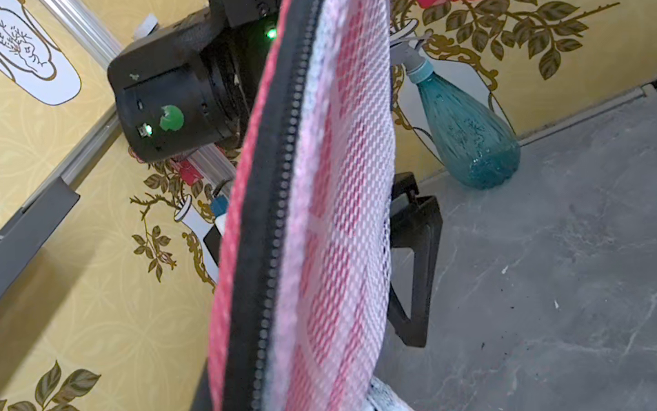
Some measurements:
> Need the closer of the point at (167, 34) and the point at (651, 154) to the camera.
The point at (167, 34)
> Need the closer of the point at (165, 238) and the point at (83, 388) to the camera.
The point at (83, 388)
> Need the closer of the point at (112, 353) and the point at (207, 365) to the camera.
The point at (207, 365)
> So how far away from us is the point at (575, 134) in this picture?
Approx. 25.8 inches
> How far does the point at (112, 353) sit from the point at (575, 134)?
Approx. 26.6 inches
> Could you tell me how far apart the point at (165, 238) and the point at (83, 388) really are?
Approx. 10.0 inches
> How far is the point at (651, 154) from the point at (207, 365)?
Approx. 24.0 inches
